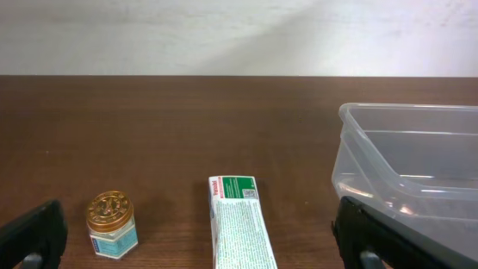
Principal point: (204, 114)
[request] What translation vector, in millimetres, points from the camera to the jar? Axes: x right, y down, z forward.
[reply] (-80, 88, 240)
